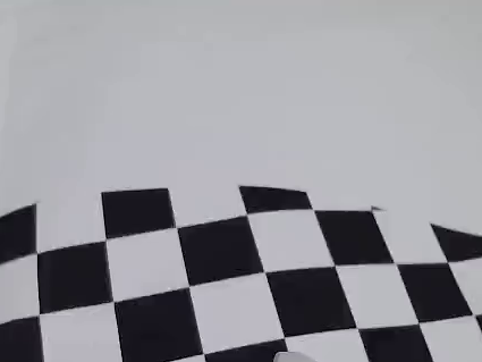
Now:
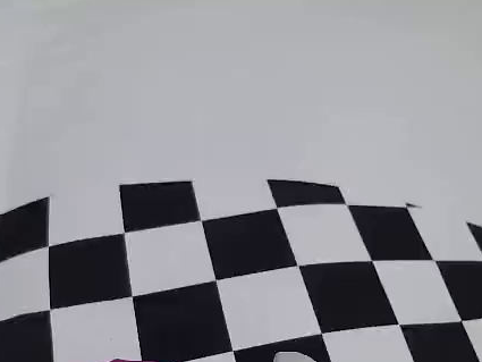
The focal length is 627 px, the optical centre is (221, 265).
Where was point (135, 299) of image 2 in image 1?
[116, 304]
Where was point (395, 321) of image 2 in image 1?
[354, 325]
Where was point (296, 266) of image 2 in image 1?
[263, 272]
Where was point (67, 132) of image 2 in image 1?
[52, 137]
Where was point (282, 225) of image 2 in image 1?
[252, 231]
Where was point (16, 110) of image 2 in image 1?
[4, 114]
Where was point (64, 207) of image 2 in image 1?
[50, 213]
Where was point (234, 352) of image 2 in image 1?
[205, 355]
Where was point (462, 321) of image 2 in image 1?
[419, 324]
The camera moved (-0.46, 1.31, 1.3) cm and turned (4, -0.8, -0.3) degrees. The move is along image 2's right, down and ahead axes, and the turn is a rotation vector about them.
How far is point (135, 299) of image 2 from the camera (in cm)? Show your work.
Match in image 1: (116, 304)
Lens distortion: small
Corrected for the turn = (116, 304) rotated by (-4, 0.8, 0.3) degrees = (124, 348)
Parallax in y = 348 - 299 = 49 px
Pixels from centre = 348 - 265 = 83 px
Depth = (focal length · move down - pixels from centre · move ahead) / parallax = (627 · 1.31 - 83 · 1.3) / 49 = (821.37 - 107.9) / 49 = 713.47 / 49 = 14.6 cm
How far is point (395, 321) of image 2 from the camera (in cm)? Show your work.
Match in image 1: (354, 325)
Lens distortion: too large to triangulate
Estimated depth ≈ 14.1 cm
